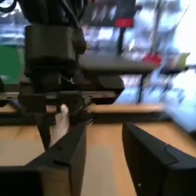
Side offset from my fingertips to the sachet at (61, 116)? Just about 0.045 m to the left.
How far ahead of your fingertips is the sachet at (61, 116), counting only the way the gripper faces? 0.091 m ahead.
